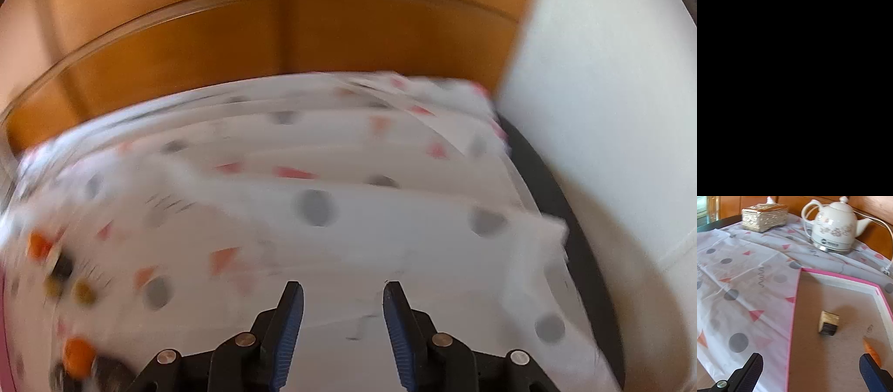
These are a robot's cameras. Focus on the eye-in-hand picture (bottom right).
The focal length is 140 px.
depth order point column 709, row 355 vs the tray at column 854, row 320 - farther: tray at column 854, row 320
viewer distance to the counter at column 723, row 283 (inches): 10.9
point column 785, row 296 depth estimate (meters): 0.271
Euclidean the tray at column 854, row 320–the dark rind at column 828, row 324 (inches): 3.1
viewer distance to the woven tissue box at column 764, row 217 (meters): 0.488
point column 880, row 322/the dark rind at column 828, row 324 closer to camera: dark rind at column 828, row 324
